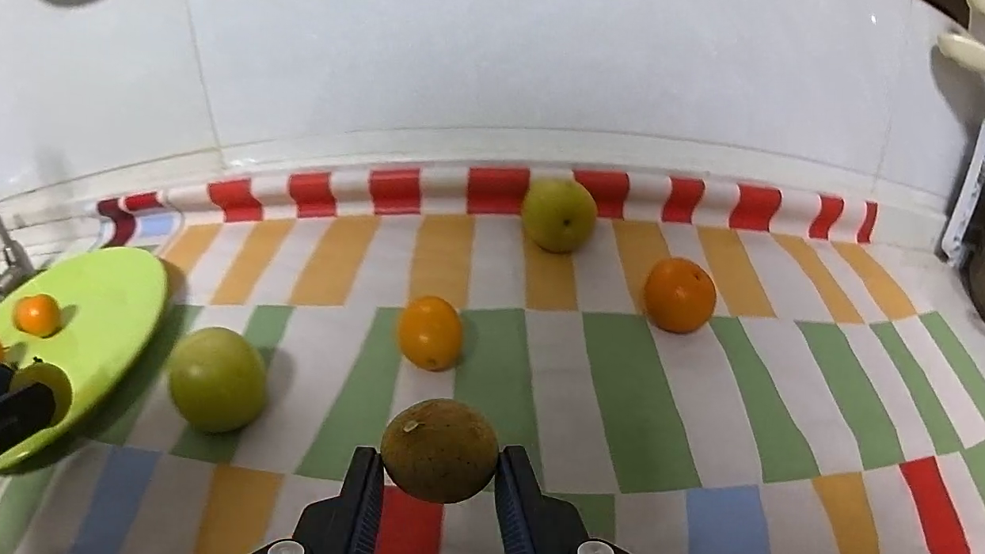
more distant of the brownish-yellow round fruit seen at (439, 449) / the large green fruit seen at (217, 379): large green fruit
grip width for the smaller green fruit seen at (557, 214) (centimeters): 5
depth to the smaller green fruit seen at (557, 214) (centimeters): 29
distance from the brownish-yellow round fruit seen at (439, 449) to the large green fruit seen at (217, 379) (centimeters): 13
